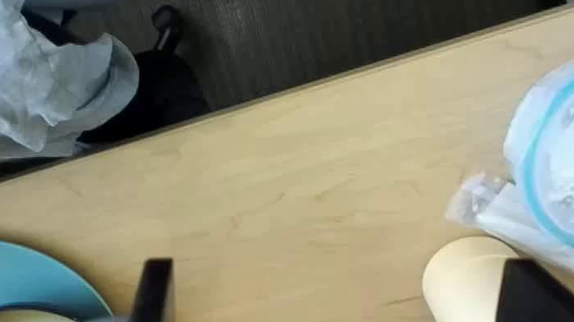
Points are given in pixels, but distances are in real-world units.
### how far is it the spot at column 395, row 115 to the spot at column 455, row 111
approx. 52 mm

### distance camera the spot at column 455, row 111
approx. 550 mm

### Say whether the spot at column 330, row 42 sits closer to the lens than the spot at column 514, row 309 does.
no

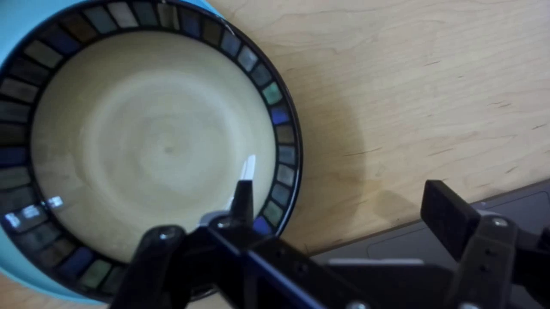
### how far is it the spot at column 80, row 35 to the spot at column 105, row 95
approx. 46 mm

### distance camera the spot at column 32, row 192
approx. 214 mm

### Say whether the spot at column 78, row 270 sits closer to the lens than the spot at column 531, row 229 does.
yes

